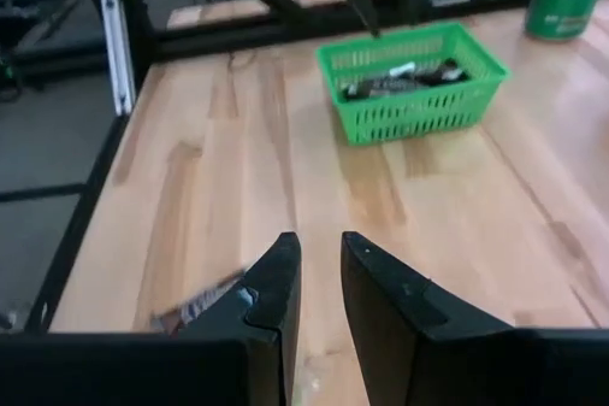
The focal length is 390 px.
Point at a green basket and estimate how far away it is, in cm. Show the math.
Pixel: (442, 109)
Endpoints: (333, 97), (503, 65)
Span in the image = sqrt((503 - 333)**2 + (97 - 65)**2) = 173 px
True span ~ 15.6 cm
Distance from the camera = focal length * true span / span in the image = 390 * 15.6 / 173 = 35.2 cm
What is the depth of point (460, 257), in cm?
27.8
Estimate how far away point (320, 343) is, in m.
0.25
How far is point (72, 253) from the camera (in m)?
0.33
